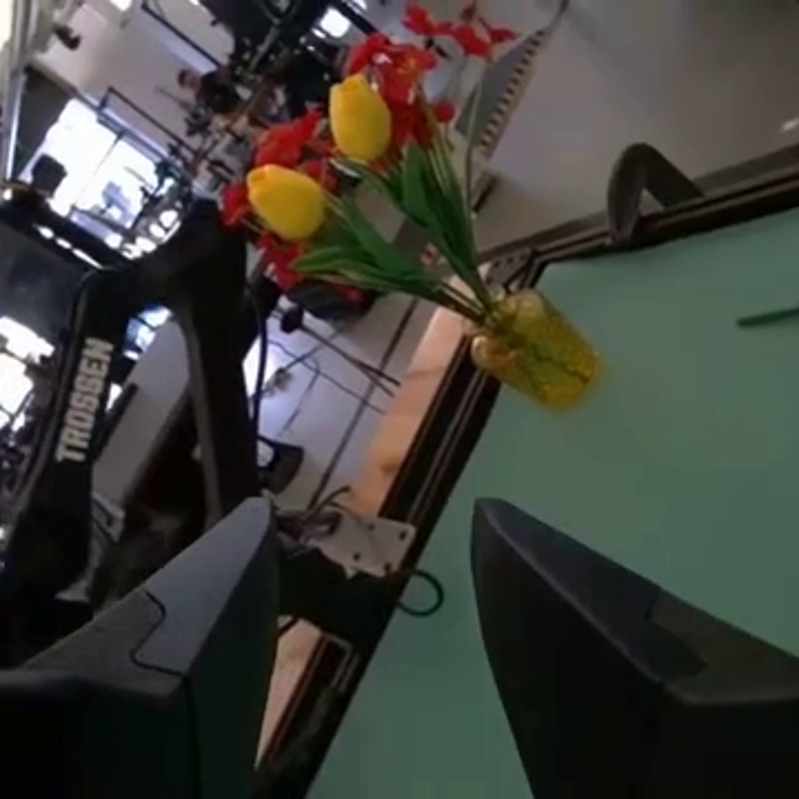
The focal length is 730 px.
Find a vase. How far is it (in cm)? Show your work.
Pixel: (531, 347)
Edge pixels: (488, 316), (591, 385)
Size in pixels = √((591 − 488)² + (385 − 316)²) = 124 px
Actual size ≈ 9.8 cm
Depth = focal length × actual size / size in pixels = 730 × 9.8 / 124 = 57.7 cm
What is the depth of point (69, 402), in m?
0.501
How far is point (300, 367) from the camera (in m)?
3.760
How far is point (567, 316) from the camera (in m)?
0.624
